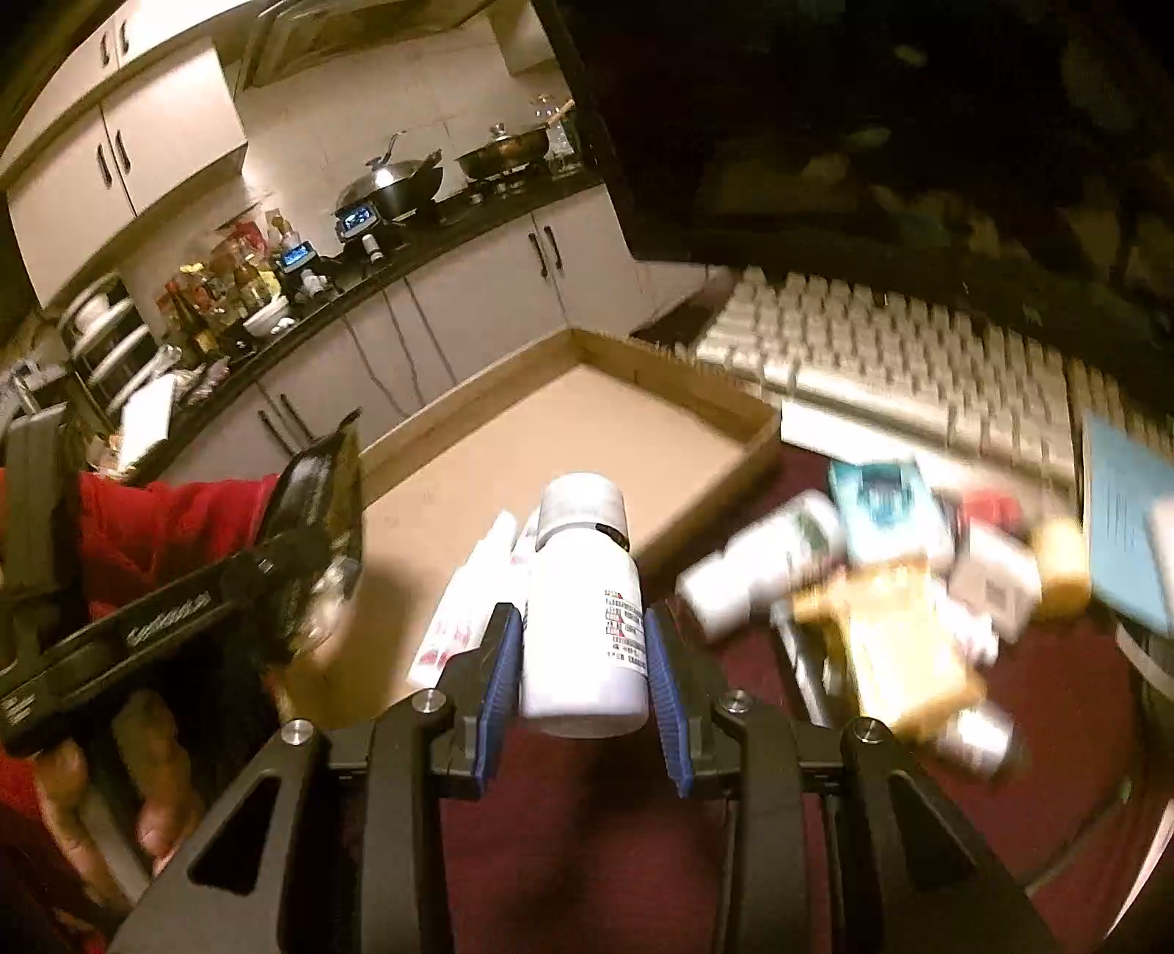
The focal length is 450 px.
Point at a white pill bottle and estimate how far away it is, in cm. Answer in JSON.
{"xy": [585, 671], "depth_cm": 9.8}
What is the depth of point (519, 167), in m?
1.13
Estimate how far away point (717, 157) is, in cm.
26.0
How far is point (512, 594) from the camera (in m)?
0.19
